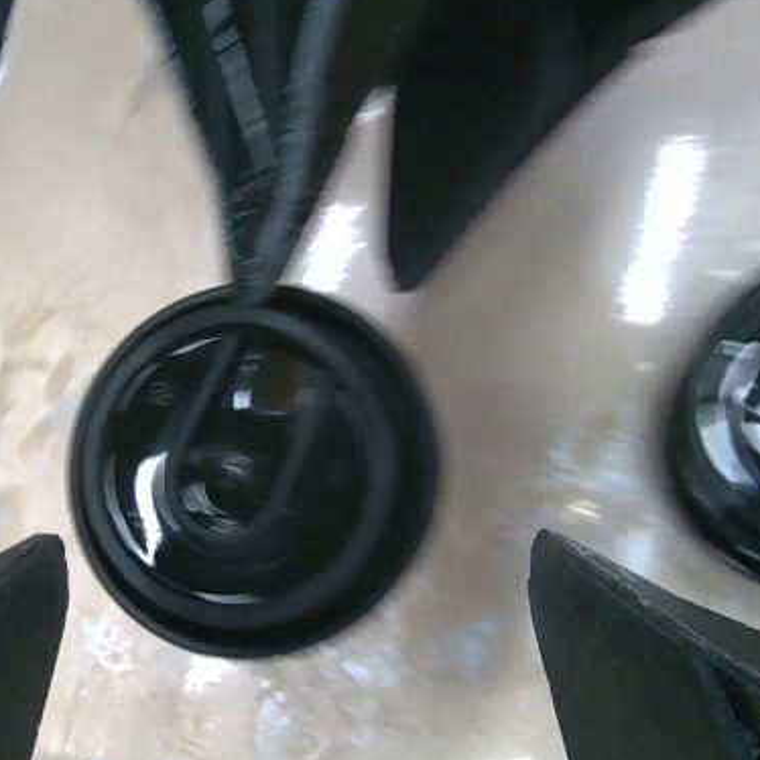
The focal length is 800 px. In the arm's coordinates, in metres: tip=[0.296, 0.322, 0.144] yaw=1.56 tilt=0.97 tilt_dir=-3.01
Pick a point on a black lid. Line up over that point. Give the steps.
Black lid: at (252, 454)
Going straight down, the gripper lands at: (317, 547)
Offset right in the image ≈ -0.014 m
Offset up in the image ≈ 0.020 m
Image right, in the arm's axes = (cos(yaw), sin(yaw)) = (cos(1.56), sin(1.56)) = (0.011, 1.000)
Image up, in the arm's axes = (-sin(yaw), cos(yaw)) = (-1.000, 0.011)
Move = offset right × image right + offset up × image up = -0.014 × (0.011, 1.000) + 0.020 × (-1.000, 0.011) = (-0.020, -0.014) m
Target = tip + move = (0.296, 0.322) + (-0.020, -0.014) = (0.276, 0.308) m
Length of the move = √((-0.020)² + (-0.014)²) = 0.024 m
Lined up before the move (within 0.02 m)? 0.024 ≥ 0.02, so no
